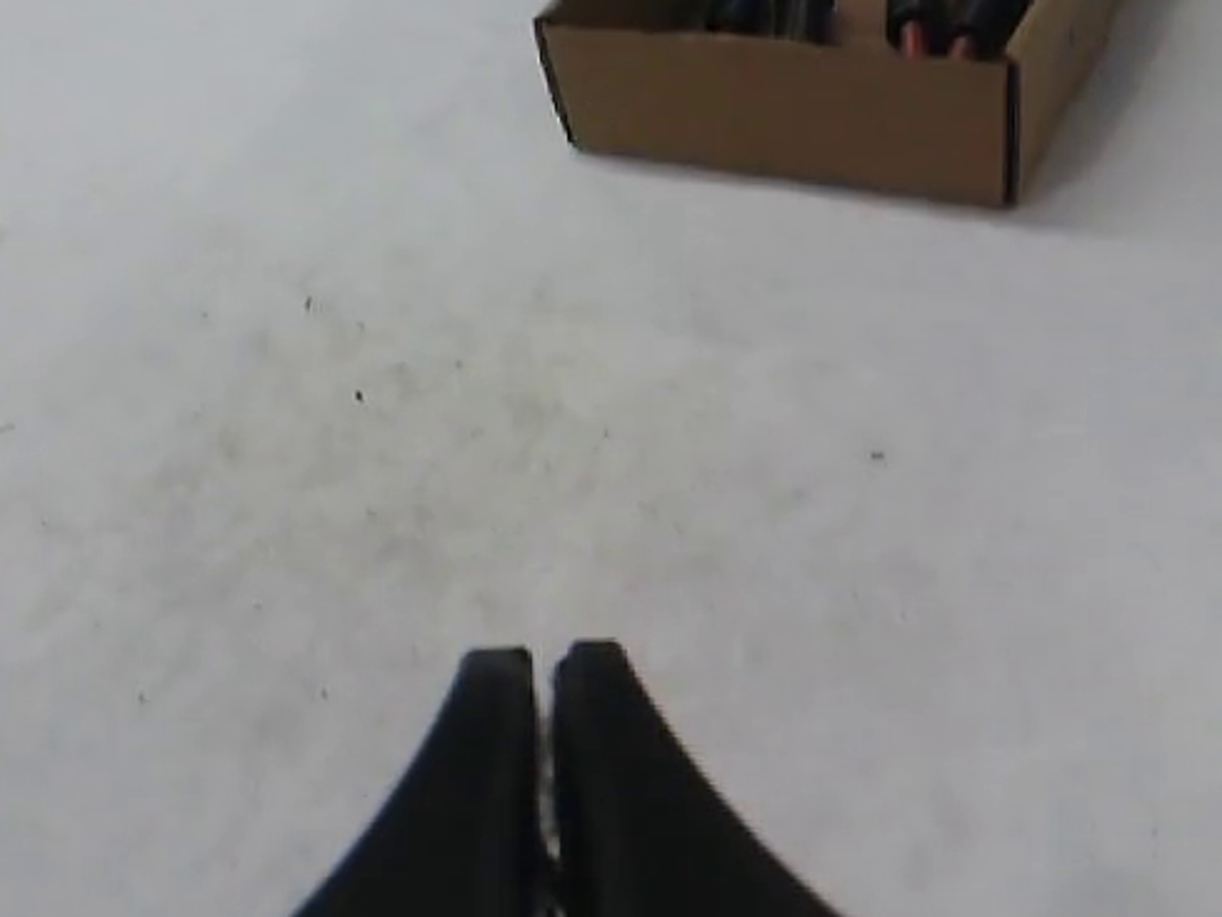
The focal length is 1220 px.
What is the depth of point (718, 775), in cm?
25.5
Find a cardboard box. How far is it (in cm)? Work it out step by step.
Position in the image: (853, 113)
Edges: (536, 21), (1110, 21)
Span in pixels = 1110 − 536 = 574 px
Physical span ≈ 17.9 cm
Depth = focal length × physical span / span in pixels = 1220 × 17.9 / 574 = 38.0 cm
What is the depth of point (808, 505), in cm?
29.8
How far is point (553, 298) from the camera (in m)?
0.373
